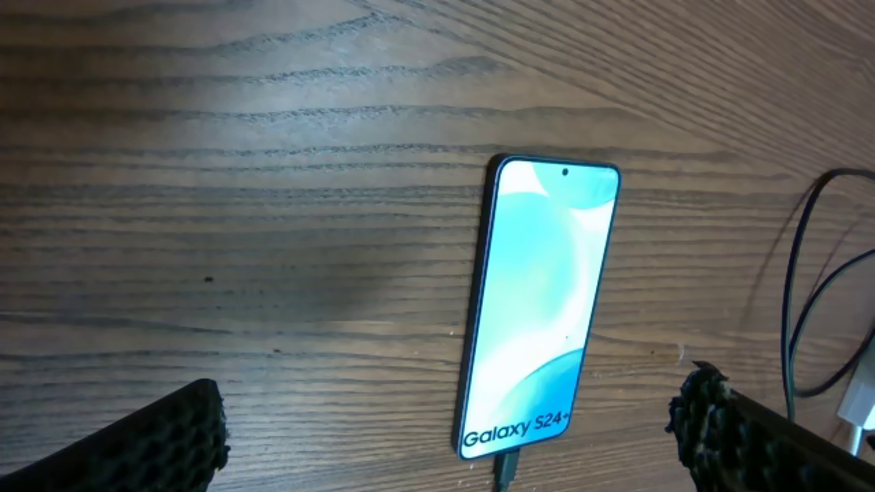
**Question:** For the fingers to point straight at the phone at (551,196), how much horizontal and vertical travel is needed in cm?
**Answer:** 5.3 to the right and 0.3 up

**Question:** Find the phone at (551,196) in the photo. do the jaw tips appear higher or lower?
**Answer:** Lower

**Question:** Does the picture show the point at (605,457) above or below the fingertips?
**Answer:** Below

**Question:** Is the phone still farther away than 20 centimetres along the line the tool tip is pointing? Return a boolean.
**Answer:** False

